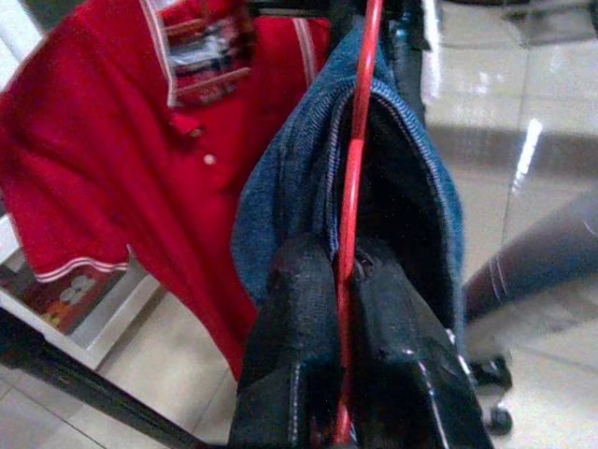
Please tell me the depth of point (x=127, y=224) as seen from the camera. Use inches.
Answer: Approx. 17.5 in
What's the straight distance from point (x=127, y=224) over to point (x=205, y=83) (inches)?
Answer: Approx. 7.5 in
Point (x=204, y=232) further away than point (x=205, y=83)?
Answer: Yes
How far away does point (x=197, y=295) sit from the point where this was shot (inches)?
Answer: Approx. 21.0 in
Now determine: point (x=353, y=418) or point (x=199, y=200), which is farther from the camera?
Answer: Point (x=199, y=200)
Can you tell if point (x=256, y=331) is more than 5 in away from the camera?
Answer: No
